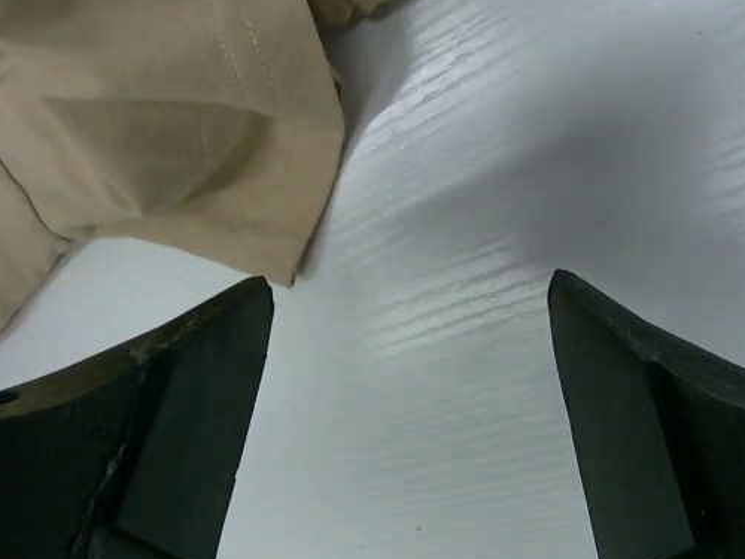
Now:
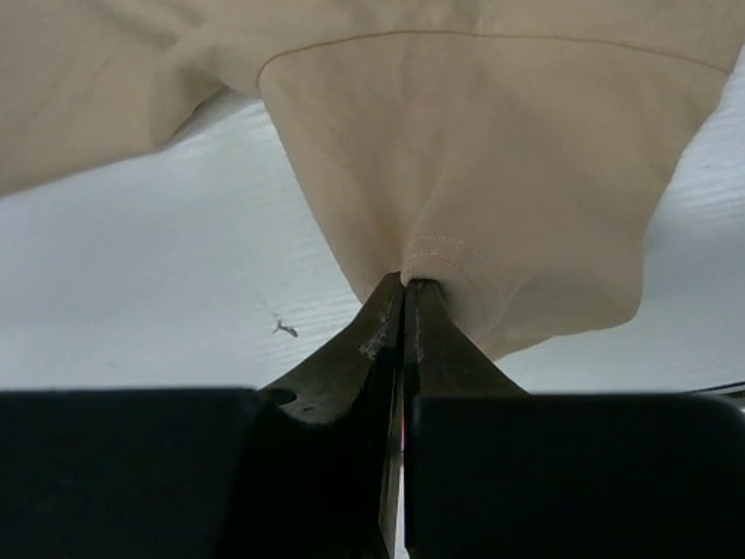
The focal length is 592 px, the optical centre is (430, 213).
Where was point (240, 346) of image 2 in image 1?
out of view
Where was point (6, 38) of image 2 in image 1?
out of view
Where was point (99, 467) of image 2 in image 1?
on the gripper
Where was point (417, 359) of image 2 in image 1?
on the gripper
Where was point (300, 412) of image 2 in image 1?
on the gripper
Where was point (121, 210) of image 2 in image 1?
hidden
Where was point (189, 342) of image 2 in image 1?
out of view
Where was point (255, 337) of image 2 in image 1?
out of view
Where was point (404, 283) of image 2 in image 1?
on the gripper
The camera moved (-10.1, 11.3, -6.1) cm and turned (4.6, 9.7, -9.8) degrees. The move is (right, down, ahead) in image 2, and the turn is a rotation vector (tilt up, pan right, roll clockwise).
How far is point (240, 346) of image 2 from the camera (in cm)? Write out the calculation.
Same point in image 1: out of view, so can't triangulate
Estimated depth ≈ 30.0 cm
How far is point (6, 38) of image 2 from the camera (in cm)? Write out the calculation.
Same point in image 1: out of view, so can't triangulate
Estimated depth ≈ 29.6 cm
